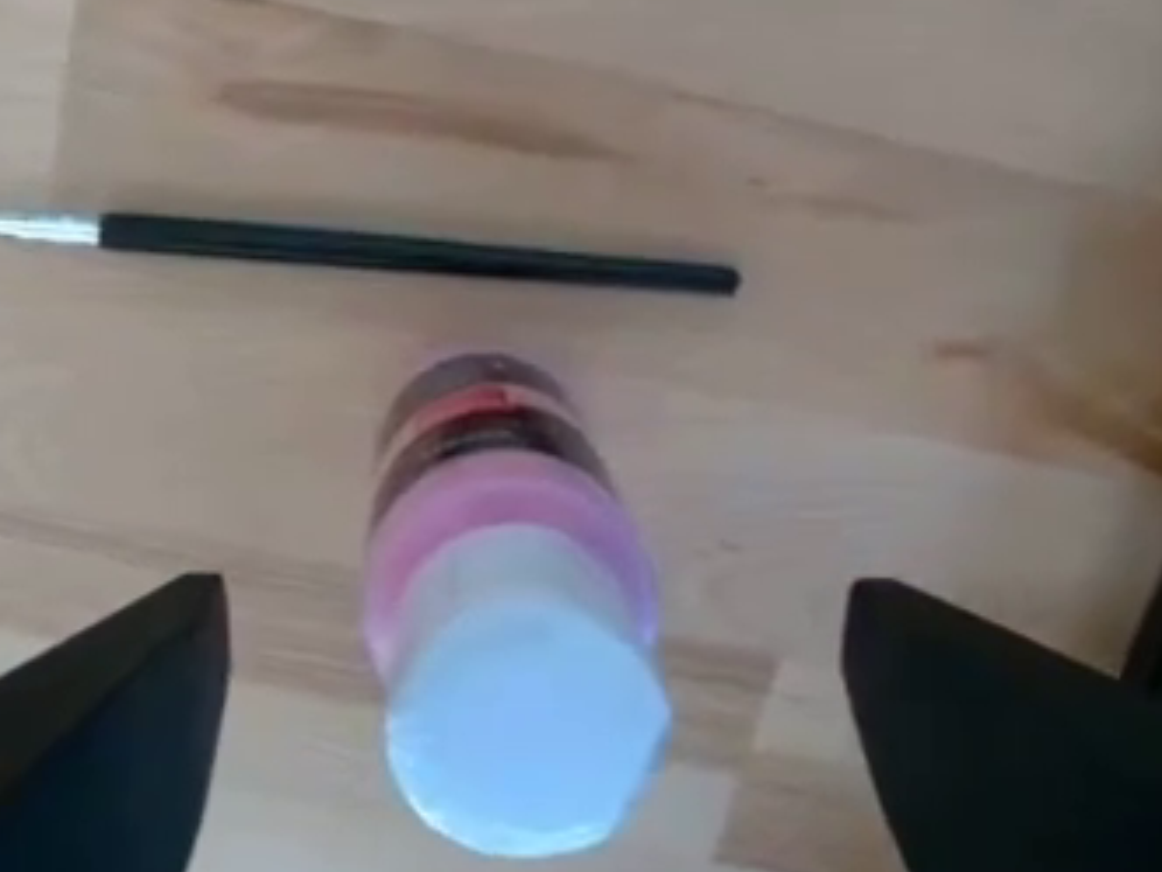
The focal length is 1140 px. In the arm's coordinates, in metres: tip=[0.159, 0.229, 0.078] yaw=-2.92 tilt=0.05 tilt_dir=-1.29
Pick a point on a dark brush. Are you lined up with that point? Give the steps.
Dark brush: at (348, 246)
Going straight down, the gripper lands at: (552, 625)
Error right in the picture ≈ -0.027 m
Error up in the picture ≈ 0.022 m
Picture right, in the arm's axes = (cos(yaw), sin(yaw)) = (cos(-2.92), sin(-2.92)) = (-0.976, -0.220)
Picture up, in the arm's axes = (-sin(yaw), cos(yaw)) = (0.220, -0.976)
Move = error right · picture right + error up · picture up = -0.027 · (-0.976, -0.220) + 0.022 · (0.220, -0.976) = (0.031, -0.016) m
Target = tip + move = (0.159, 0.229) + (0.031, -0.016) = (0.190, 0.213) m
Distance to move = √(0.031² + (-0.016)²) = 0.035 m
Lined up (within 0.02 m)? 0.035 ≥ 0.02, so no
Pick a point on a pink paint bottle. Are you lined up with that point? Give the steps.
Pink paint bottle: at (516, 635)
Going straight down, the gripper lands at: (552, 625)
Error right in the picture ≈ -0.004 m
Error up in the picture ≈ 0.002 m
Picture right, in the arm's axes = (cos(yaw), sin(yaw)) = (cos(-2.92), sin(-2.92)) = (-0.976, -0.220)
Picture up, in the arm's axes = (-sin(yaw), cos(yaw)) = (0.220, -0.976)
Move = error right · picture right + error up · picture up = -0.004 · (-0.976, -0.220) + 0.002 · (0.220, -0.976) = (0.004, -0.001) m
Target = tip + move = (0.159, 0.229) + (0.004, -0.001) = (0.163, 0.228) m
Distance to move = √(0.004² + (-0.001)²) = 0.004 m
Lined up (within 0.02 m)? 0.004 < 0.02, so yes
